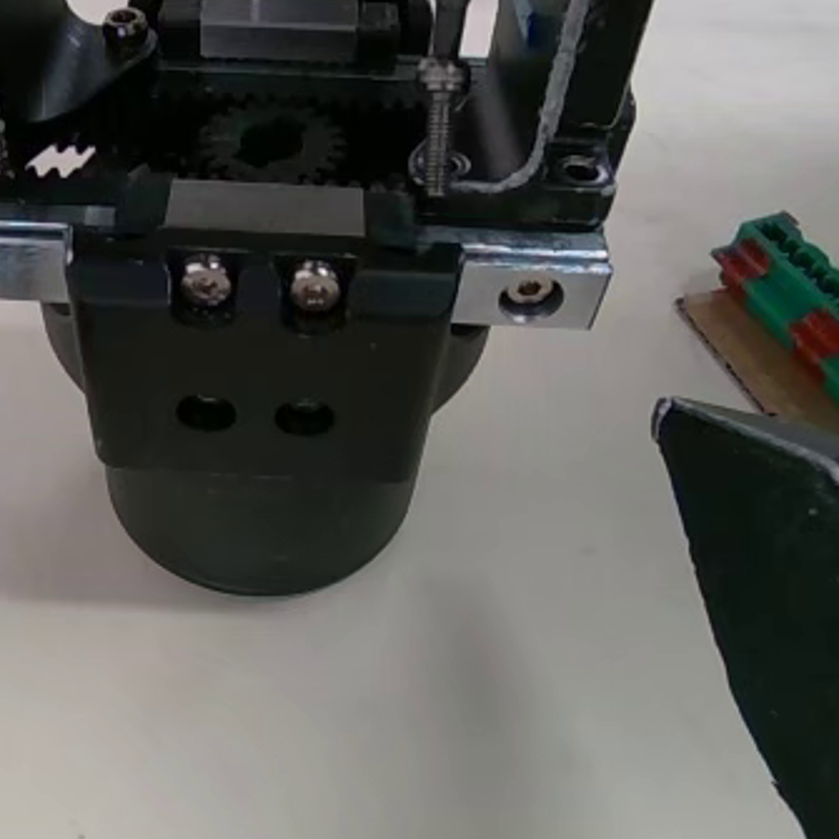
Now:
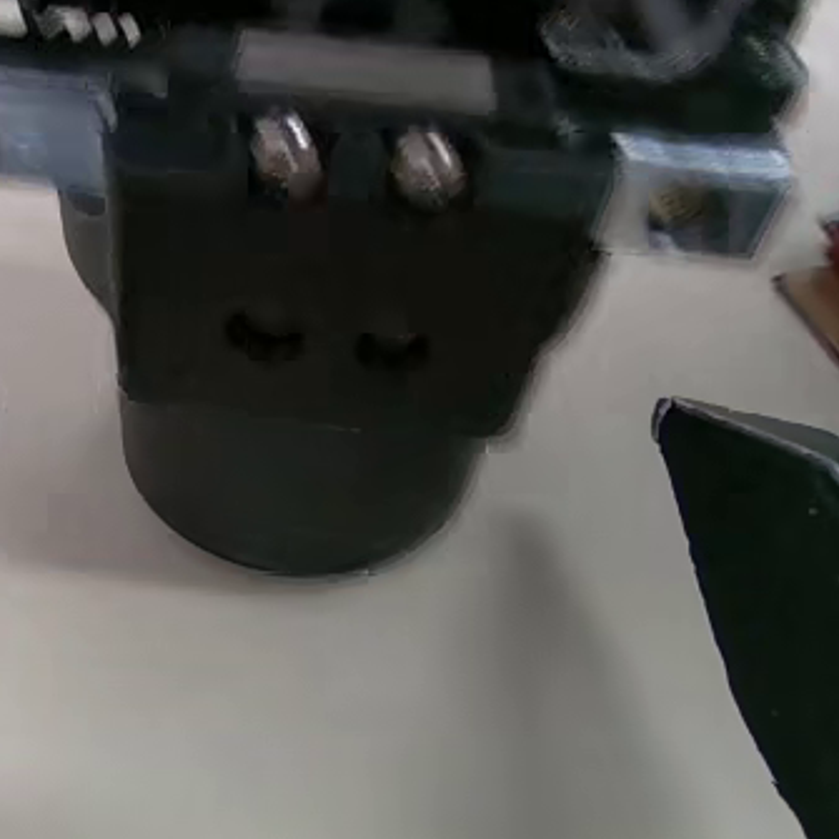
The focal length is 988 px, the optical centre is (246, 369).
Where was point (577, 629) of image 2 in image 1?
[501, 627]
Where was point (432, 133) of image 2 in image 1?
[316, 260]
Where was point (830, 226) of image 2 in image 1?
[719, 254]
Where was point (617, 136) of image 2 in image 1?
[468, 245]
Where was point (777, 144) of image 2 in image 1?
[600, 239]
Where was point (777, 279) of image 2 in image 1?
[679, 301]
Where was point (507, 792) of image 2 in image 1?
[442, 767]
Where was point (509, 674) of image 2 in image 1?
[444, 668]
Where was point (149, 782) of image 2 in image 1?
[141, 777]
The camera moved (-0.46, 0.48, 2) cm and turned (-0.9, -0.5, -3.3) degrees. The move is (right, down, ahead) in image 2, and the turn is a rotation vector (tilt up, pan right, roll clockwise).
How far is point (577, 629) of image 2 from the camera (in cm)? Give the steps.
Match in image 1: (501, 627)
Lens distortion: small
With the camera's turn undone = (501, 627) rotated by (0.9, 0.5, 3.3) degrees = (494, 625)
Disparity in x = 494 − 577 = -83 px
Pixels from centre = 494 − 246 = 248 px
Depth = (focal length × move right − pixels from centre × move ahead) ÷ disparity = (988 × (-0.46) − 248 × 2) ÷ (-83) = (-454.48 − 496) ÷ (-83) = -950.48 ÷ (-83) = 11.5 cm
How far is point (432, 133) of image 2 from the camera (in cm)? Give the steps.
Match in image 1: (316, 260)
Lens distortion: small
With the camera's turn undone = (316, 260) rotated by (0.9, 0.5, 3.3) degrees = (331, 249)
Disparity in y = 249 − 133 = 116 px
Pixels from centre = 249 − 369 = -120 px
Depth = (focal length × move down − pixels from centre × move ahead) ÷ disparity = (988 × 0.48 − (-120) × 2) ÷ 116 = (474.24 − (-240)) ÷ 116 = 714.24 ÷ 116 = 6.2 cm
